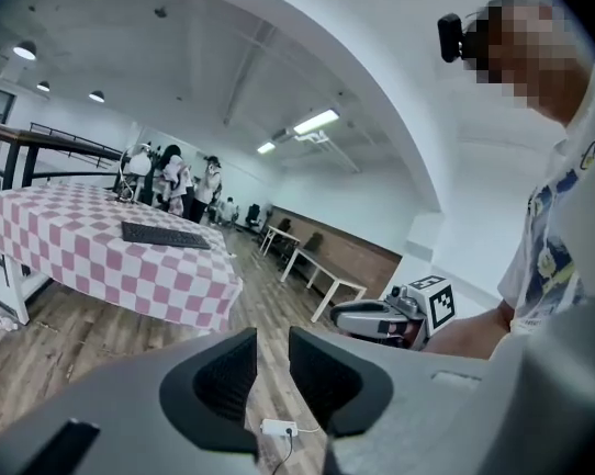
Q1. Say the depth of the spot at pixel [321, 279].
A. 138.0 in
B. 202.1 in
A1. A.

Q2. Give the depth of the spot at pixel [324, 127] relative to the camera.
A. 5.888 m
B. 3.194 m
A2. B.

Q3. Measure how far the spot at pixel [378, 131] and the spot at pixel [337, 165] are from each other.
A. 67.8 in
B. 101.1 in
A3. A.

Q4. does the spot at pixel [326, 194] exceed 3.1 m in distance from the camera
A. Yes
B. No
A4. A.

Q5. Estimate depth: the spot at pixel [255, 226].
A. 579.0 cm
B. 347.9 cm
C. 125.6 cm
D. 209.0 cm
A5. A.

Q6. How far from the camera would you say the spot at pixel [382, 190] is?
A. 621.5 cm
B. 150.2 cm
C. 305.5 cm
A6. C.

